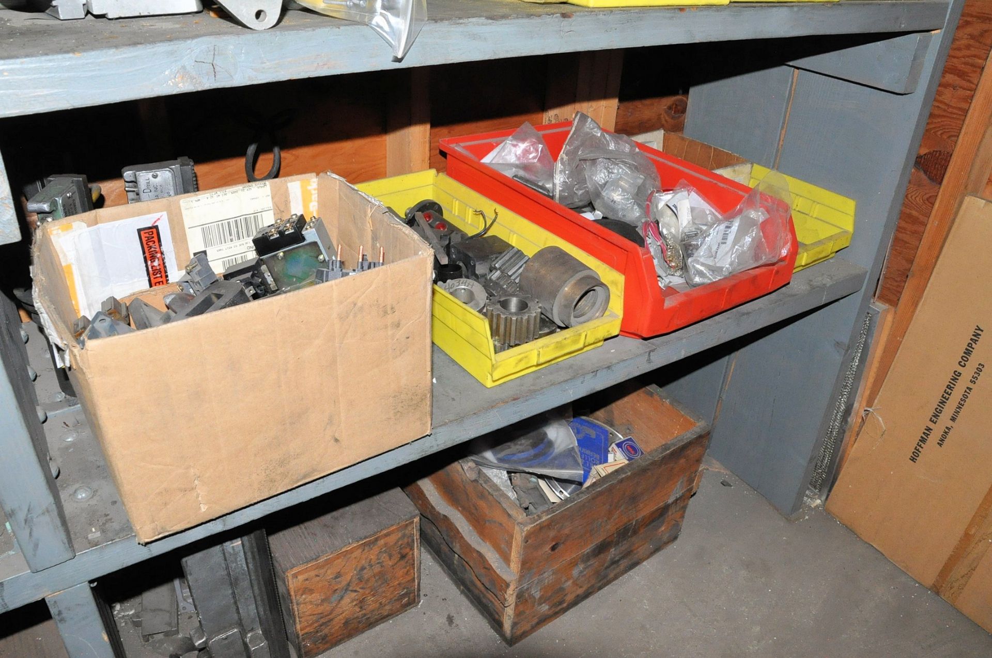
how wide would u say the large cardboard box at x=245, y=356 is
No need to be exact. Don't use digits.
Three hundred thirty-five millimetres.
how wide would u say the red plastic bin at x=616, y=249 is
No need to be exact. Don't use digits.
Two hundred thirty-three millimetres.
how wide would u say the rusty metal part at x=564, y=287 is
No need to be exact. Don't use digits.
Seventy-four millimetres.
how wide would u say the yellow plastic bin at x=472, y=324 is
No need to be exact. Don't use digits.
One hundred eighty-seven millimetres.
